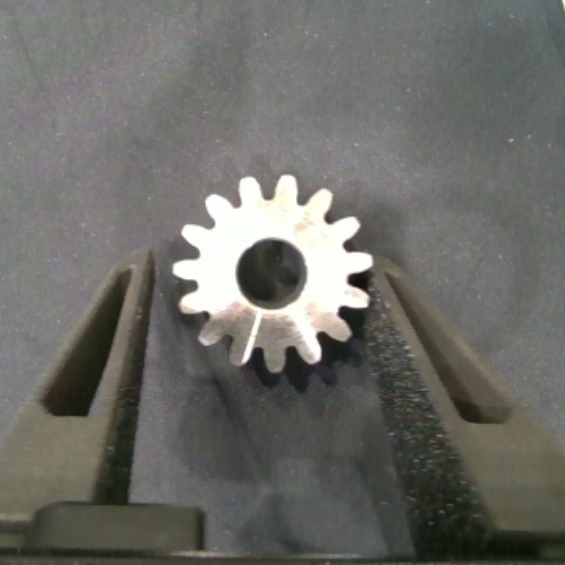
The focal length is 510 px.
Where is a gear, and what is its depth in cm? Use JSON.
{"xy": [275, 266], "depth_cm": 12.6}
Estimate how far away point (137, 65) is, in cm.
13.4
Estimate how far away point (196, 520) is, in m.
0.061
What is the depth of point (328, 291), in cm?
11.4
